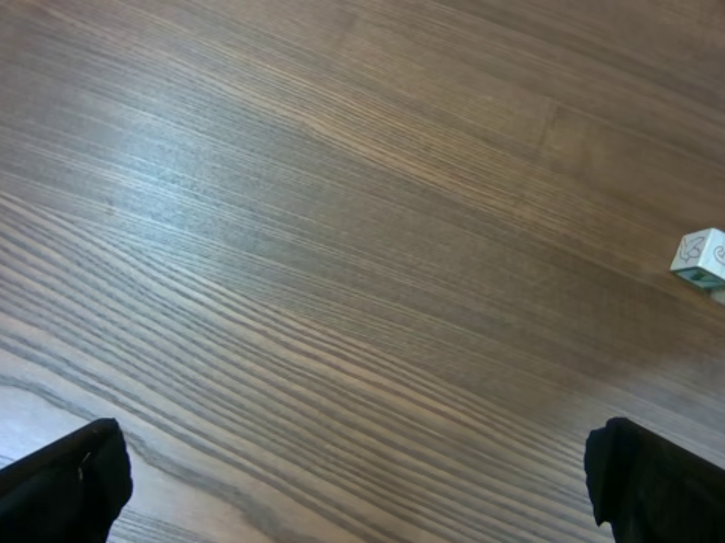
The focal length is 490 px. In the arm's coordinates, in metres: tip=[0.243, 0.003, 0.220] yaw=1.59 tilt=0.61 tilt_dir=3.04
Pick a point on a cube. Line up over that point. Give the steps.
Cube: pixel (712, 254)
Where the gripper would land: (334, 375)
Offset right in the image: about 0.254 m
Offset up in the image: about 0.081 m
Image right, in the arm's axes = (cos(yaw), sin(yaw)) = (cos(1.59), sin(1.59)) = (-0.019, 1.000)
Image up, in the arm's axes = (-sin(yaw), cos(yaw)) = (-1.000, -0.019)
Move = offset right * image right + offset up * image up = 0.254 * (-0.019, 1.000) + 0.081 * (-1.000, -0.019) = (-0.086, 0.252) m
Target = tip + move = (0.243, 0.003) + (-0.086, 0.252) = (0.157, 0.255) m
Length of the move = sqrt((-0.086)^2 + 0.252^2) = 0.266 m
Lined up before the move (within 0.02 m)? 0.266 >= 0.02, so no
